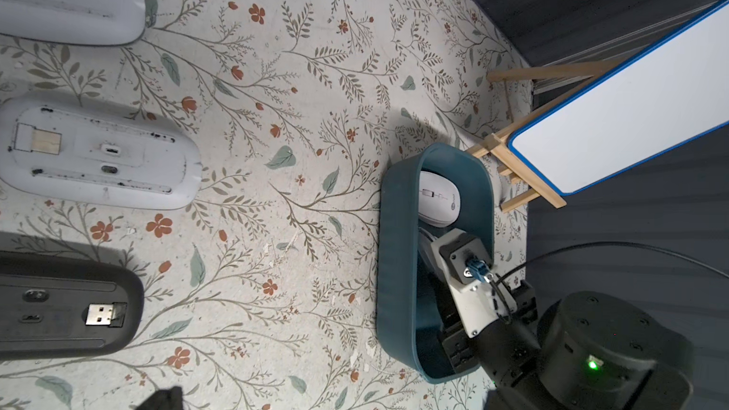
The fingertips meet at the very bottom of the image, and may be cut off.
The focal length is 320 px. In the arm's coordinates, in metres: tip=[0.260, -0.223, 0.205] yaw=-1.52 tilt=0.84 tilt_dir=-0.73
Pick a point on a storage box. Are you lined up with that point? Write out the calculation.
Storage box: pixel (397, 274)
Going straight down, the gripper lands at: (174, 312)
Gap right in the picture ≈ 0.206 m
Gap up in the picture ≈ 0.020 m
Picture right, in the arm's axes = (cos(yaw), sin(yaw)) = (cos(-1.52), sin(-1.52)) = (0.051, -0.999)
Picture up, in the arm's axes = (-sin(yaw), cos(yaw)) = (0.999, 0.051)
Move = gap right · picture right + gap up · picture up = 0.206 · (0.051, -0.999) + 0.020 · (0.999, 0.051) = (0.030, -0.205) m
New position = tip + move = (0.260, -0.223) + (0.030, -0.205) = (0.290, -0.428) m
Length of the move = √(0.030² + (-0.205)²) = 0.207 m
Lined up (within 0.02 m)? 0.207 ≥ 0.02, so no
